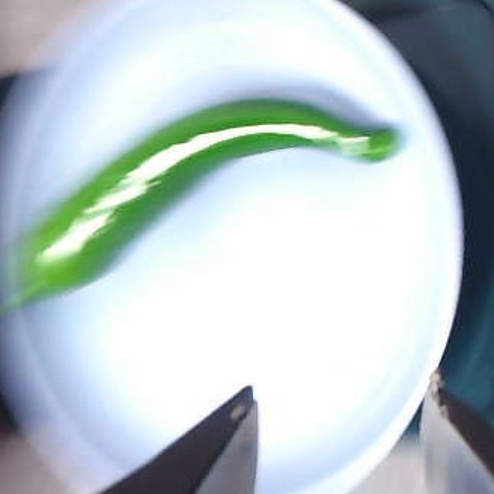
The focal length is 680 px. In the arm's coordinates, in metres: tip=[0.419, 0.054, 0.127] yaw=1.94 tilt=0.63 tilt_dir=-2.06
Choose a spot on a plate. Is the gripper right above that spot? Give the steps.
Plate: at (297, 277)
Going straight down, the gripper lands at: (488, 390)
Offset right in the image ~ -0.070 m
Offset up in the image ~ 0.039 m
Image right, in the arm's axes = (cos(yaw), sin(yaw)) = (cos(1.94), sin(1.94)) = (-0.361, 0.933)
Image up, in the arm's axes = (-sin(yaw), cos(yaw)) = (-0.933, -0.361)
Move = offset right * image right + offset up * image up = -0.070 * (-0.361, 0.933) + 0.039 * (-0.933, -0.361) = (-0.011, -0.079) m
Target = tip + move = (0.419, 0.054) + (-0.011, -0.079) = (0.408, -0.025) m
Length of the move = sqrt((-0.011)**2 + (-0.079)**2) = 0.080 m
Lined up (within 0.02 m)? 0.080 >= 0.02, so no
